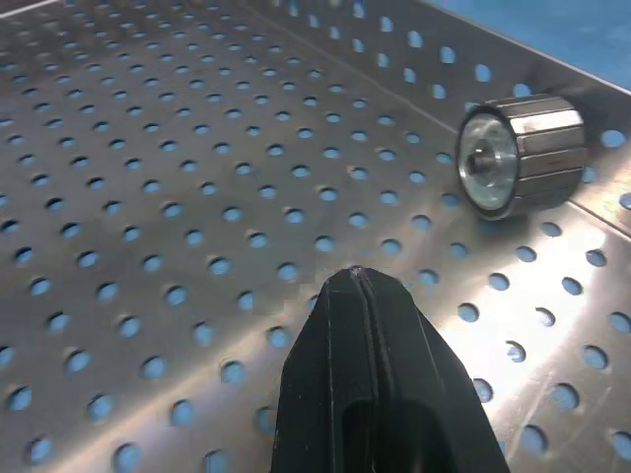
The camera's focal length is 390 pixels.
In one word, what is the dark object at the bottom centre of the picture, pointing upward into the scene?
Gripper
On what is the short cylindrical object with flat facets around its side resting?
The cylindrical object is resting on the perforated metal surface.
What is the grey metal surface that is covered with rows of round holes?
A perforated metal tray
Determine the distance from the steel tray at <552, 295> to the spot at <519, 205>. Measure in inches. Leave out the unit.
1.2
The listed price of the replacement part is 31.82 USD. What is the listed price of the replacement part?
The listed price of the replacement part is 31.82 USD.
